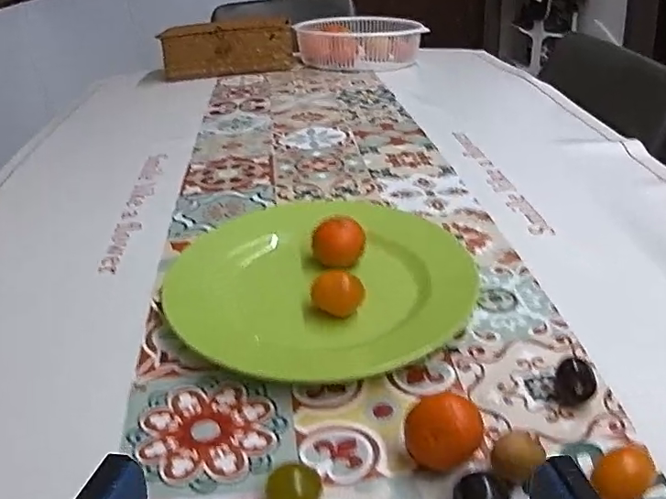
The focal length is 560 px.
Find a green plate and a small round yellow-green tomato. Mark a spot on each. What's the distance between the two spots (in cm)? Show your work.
Green plate: pixel (234, 294), depth ≈ 39.7 cm
Small round yellow-green tomato: pixel (290, 492), depth ≈ 24.6 cm
Difference across the image ≈ 10.7 cm
Depth difference = 39.7 − 24.6 = 15.1 cm
Total distance = √(difference across the image² + depth difference²) = √(10.7² + 15.1²) = 18.5 cm
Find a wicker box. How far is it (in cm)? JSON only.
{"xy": [234, 46], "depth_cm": 98.0}
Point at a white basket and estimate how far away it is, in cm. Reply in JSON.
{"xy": [352, 41], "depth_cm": 93.9}
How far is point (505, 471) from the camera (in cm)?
26.0
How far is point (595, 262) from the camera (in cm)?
43.5
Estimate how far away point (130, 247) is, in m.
0.475
